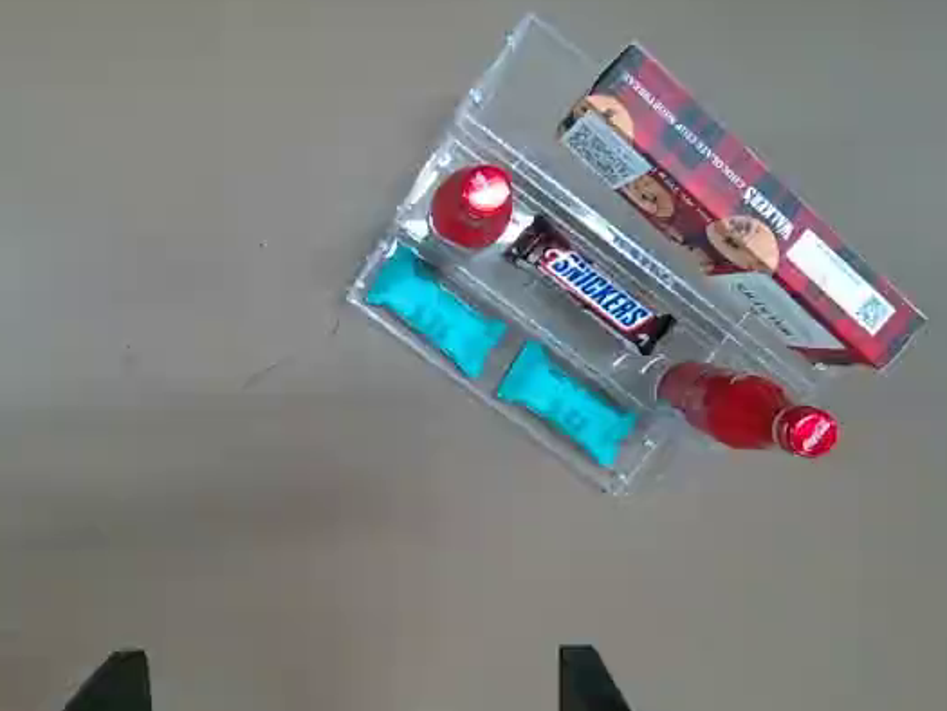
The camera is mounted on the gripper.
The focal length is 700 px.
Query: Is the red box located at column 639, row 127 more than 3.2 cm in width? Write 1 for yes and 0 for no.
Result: 1
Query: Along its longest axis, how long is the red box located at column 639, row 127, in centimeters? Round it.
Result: About 25 cm.
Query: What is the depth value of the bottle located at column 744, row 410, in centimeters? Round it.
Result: About 45 cm.
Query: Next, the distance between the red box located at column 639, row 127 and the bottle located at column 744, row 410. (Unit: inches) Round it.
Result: About 7 in.
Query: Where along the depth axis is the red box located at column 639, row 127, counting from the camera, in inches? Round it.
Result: About 16 in.
